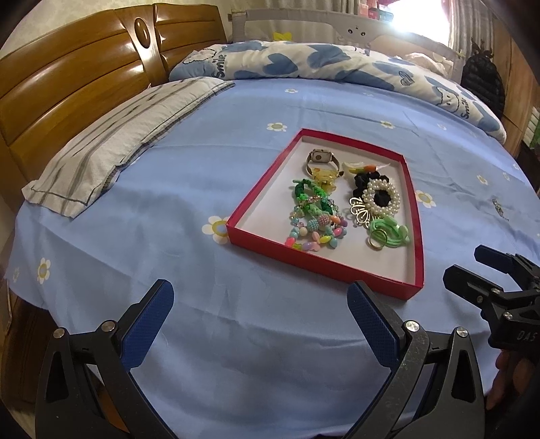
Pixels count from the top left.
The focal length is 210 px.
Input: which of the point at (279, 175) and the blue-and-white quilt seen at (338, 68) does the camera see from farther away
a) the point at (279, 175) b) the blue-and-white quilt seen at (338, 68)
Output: b)
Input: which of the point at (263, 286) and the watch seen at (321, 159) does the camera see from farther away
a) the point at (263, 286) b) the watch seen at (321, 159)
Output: b)
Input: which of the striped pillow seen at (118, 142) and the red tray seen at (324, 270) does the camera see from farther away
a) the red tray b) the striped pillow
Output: b)
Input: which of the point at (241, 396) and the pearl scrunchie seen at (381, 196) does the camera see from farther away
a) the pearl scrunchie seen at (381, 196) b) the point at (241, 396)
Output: a)
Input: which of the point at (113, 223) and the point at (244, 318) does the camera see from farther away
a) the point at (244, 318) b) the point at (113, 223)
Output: b)
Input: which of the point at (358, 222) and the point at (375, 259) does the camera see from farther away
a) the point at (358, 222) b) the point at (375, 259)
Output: a)
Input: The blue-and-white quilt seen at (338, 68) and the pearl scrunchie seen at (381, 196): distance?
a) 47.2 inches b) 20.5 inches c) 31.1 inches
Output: c)
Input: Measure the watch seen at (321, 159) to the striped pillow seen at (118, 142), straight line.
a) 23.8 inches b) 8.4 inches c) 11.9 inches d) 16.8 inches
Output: d)
